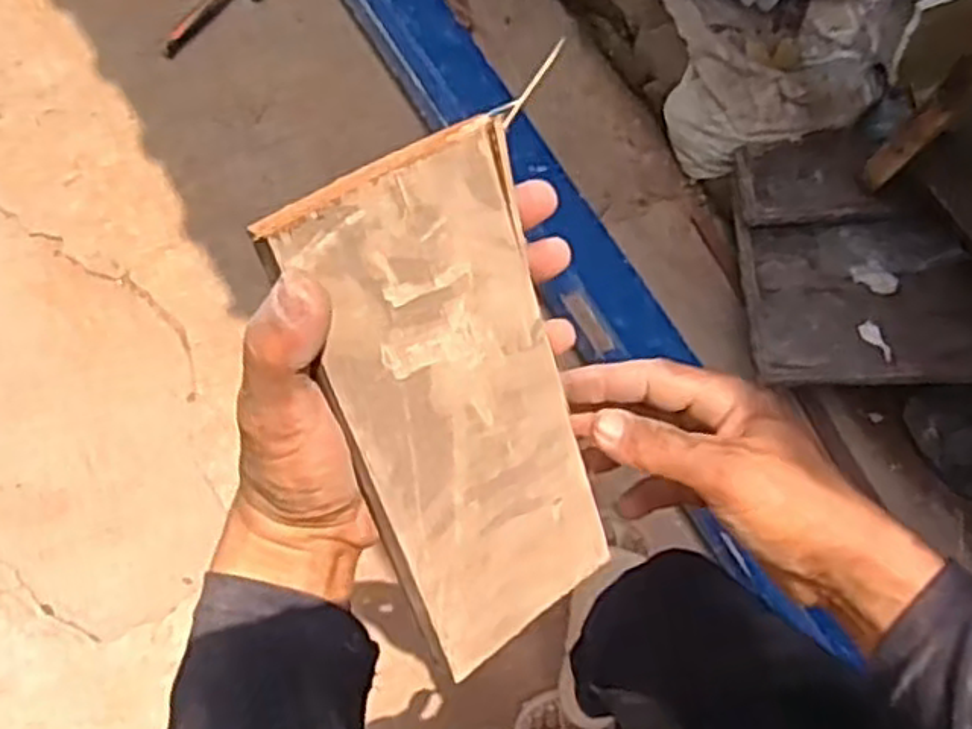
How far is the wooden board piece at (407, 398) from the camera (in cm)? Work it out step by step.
Opposite edges: (370, 161), (561, 600)
Physical span ≈ 19.8 cm
Span in pixels = √((561 - 370)² + (600 - 161)²) = 479 px
Focal length ≈ 940 px
Depth = focal length × physical span / span in pixels = 940 × 19.8 / 479 = 38.9 cm
